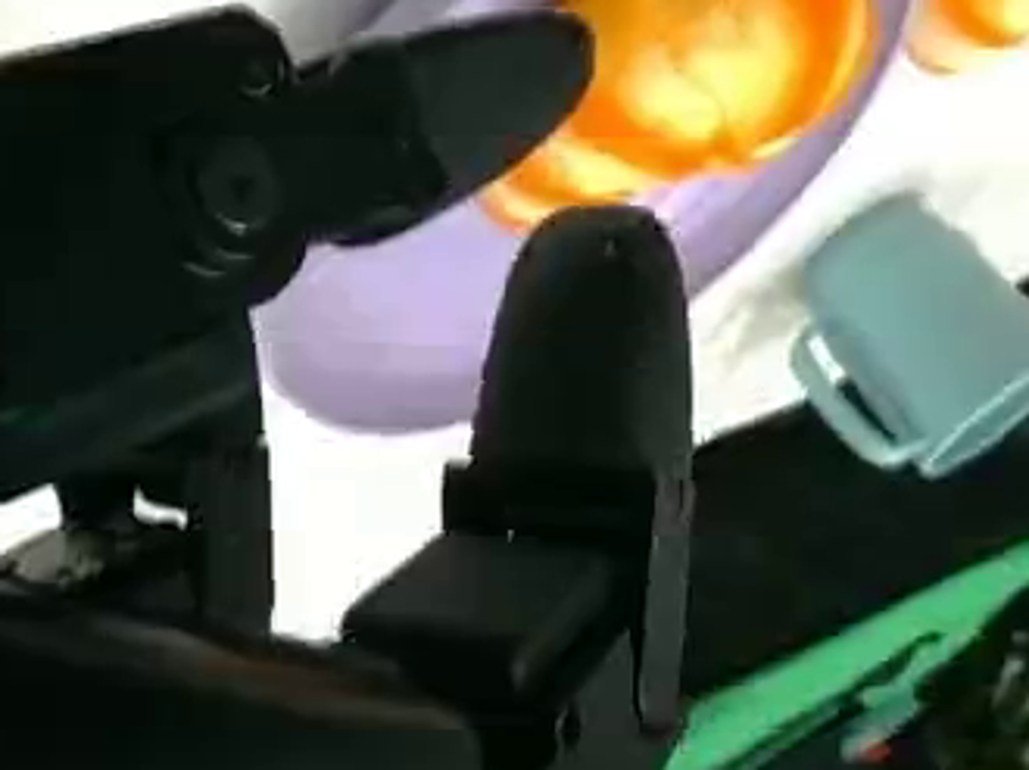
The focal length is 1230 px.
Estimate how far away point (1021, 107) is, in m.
0.499
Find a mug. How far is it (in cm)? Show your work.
Location: (946, 353)
Opposite edges: (817, 248), (1005, 435)
Size in the image = sqrt((1005 - 817)^2 + (435 - 248)^2) = 265 px
True size ≈ 10.9 cm
Distance = focal length * true size / size in the image = 1230 * 10.9 / 265 = 50.6 cm
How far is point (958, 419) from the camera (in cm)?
46.8
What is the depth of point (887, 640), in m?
1.049
